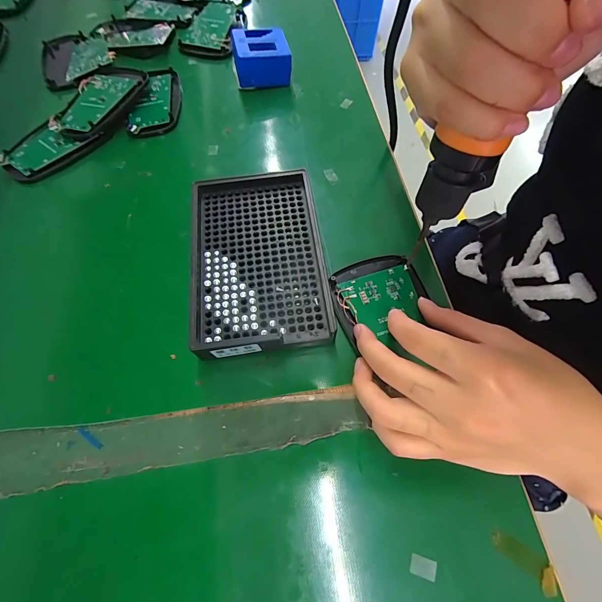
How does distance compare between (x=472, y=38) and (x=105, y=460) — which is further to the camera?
(x=105, y=460)

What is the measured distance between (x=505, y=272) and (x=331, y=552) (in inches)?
9.17

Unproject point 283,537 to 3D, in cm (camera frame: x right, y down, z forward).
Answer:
(-0.9, 12.4, 16.9)

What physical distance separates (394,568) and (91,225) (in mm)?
315

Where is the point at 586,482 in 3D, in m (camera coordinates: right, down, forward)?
(0.138, 0.088, 0.156)

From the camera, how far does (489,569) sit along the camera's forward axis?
6.48 inches

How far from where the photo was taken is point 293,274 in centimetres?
22.3

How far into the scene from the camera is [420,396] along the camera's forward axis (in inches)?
6.45

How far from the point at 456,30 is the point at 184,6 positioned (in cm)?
43.6

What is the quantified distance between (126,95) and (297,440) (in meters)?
0.347

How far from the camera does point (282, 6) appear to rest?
16.83 inches

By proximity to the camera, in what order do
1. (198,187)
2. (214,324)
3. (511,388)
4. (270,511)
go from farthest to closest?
(198,187) → (214,324) → (270,511) → (511,388)

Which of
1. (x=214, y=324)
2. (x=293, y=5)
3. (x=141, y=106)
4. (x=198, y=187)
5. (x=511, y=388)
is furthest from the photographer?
(x=293, y=5)

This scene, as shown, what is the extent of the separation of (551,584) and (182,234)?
303 millimetres

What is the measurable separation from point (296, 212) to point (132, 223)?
0.137m

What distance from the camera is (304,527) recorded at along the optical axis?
0.171 metres

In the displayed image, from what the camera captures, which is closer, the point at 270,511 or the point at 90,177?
the point at 270,511

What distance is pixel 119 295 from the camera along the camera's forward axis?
0.771 feet

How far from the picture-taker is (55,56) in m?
0.377

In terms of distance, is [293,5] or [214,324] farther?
[293,5]

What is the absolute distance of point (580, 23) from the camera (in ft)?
0.334

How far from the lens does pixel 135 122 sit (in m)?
0.310

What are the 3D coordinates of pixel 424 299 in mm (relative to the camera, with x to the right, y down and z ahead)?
(82, -1, 214)
